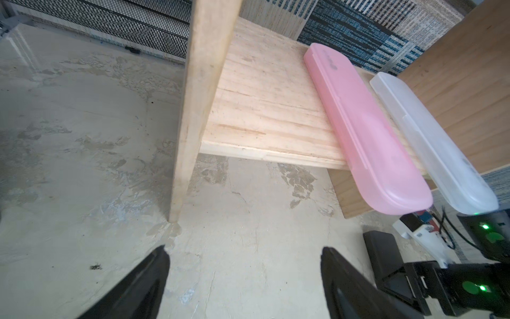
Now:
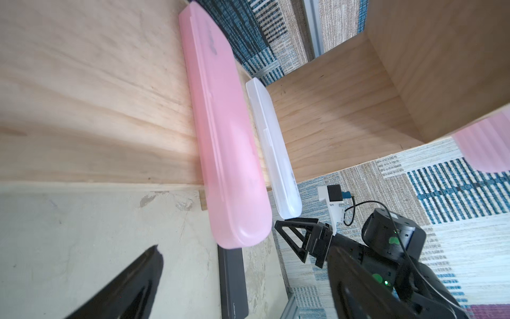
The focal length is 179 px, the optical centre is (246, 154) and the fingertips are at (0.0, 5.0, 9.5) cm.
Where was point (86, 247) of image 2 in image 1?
[263, 231]
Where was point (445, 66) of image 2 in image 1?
out of view
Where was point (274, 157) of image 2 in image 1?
[424, 141]
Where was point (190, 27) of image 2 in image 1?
[313, 60]
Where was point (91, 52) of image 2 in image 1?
[273, 96]
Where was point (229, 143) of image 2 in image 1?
[363, 128]
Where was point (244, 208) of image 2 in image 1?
[391, 179]
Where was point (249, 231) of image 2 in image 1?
[401, 196]
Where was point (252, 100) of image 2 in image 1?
[381, 94]
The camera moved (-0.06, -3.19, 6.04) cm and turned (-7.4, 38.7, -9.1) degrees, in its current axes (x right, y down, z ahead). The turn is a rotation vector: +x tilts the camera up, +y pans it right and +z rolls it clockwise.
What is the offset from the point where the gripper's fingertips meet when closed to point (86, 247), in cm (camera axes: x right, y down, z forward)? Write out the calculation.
Same point in image 1: (263, 231)
Lens distortion: small
With the camera's turn undone = (263, 231) rotated by (7.4, -38.7, 9.1) degrees = (118, 208)
Disparity in y = 208 − 247 = -39 px
Pixels from centre = 208 − 154 = 54 px
Depth = (focal length × move down − pixels from centre × move ahead) ÷ disparity = (179 × (-3.19) − 54 × 6.04) ÷ (-39) = (-571.01 − 326.16) ÷ (-39) = -897.17 ÷ (-39) = 23.0 cm
Right of the camera ≈ -20.6 cm
Down from the camera ≈ 11.3 cm
Offset = (right, down, depth) − fingertips = (-20.6, 11.3, 23.0) − (0.0, 5.0, 9.5) = (-20.6, 6.3, 13.5) cm
Between the fingers? no
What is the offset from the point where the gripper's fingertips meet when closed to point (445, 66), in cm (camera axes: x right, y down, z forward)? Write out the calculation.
Same point in image 1: out of view, so can't triangulate
Depth ≈ 16.5 cm
Right of the camera ≈ 18.4 cm
Down from the camera ≈ -7.6 cm
Offset = (right, down, depth) − fingertips = (18.4, -7.6, 16.5) − (0.0, 5.0, 9.5) = (18.4, -12.6, 7.0) cm
Between the fingers? no
